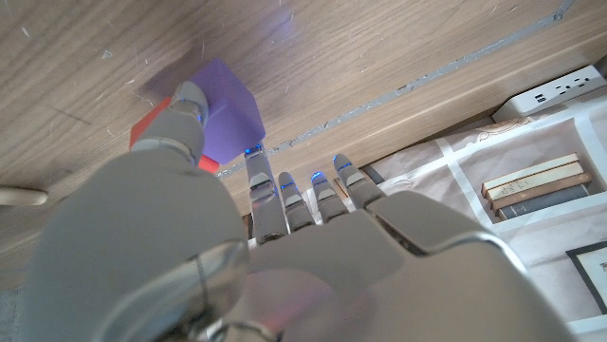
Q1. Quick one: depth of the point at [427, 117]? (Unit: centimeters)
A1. Its depth is about 38.9 centimeters.

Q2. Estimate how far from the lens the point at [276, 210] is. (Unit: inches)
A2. 4.9 inches, roughly.

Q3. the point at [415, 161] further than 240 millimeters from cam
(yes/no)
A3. Yes

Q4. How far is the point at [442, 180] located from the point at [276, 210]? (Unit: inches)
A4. The distance is about 17.9 inches.

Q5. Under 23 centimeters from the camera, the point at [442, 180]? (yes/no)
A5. No

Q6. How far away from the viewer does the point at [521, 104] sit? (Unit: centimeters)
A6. About 40.4 centimeters from the camera.

